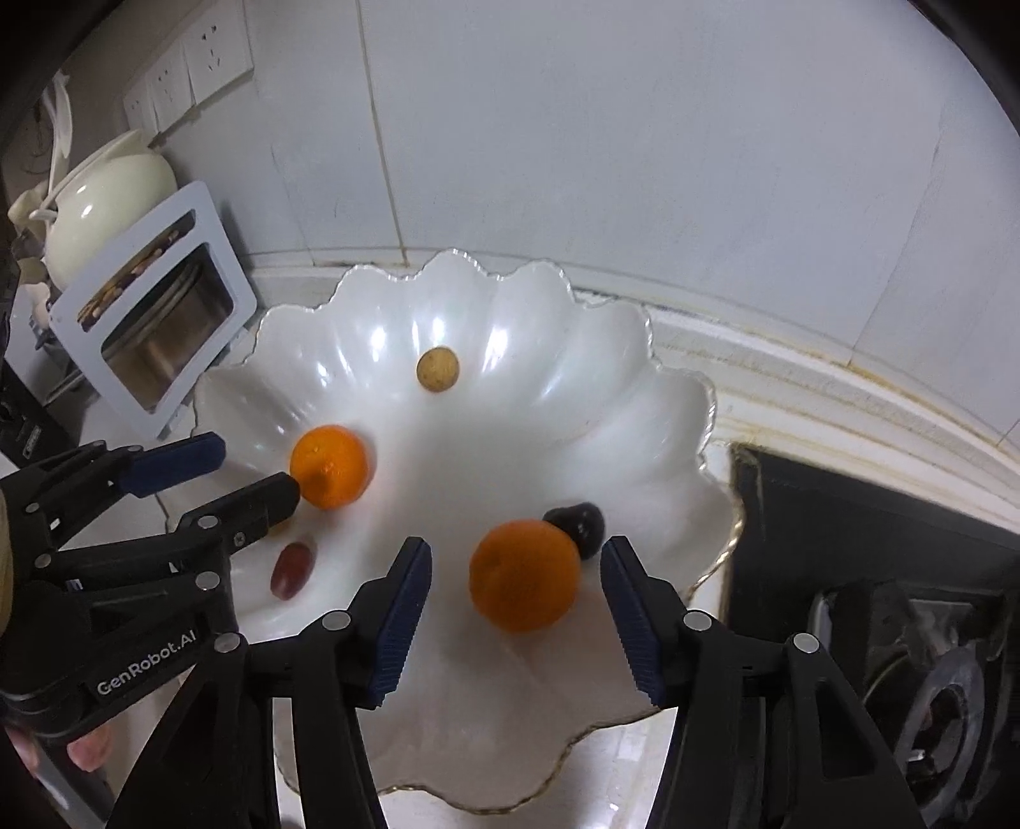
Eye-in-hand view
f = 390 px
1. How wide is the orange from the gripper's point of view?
4.6 cm or so.
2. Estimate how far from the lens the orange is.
14.3 cm or so.
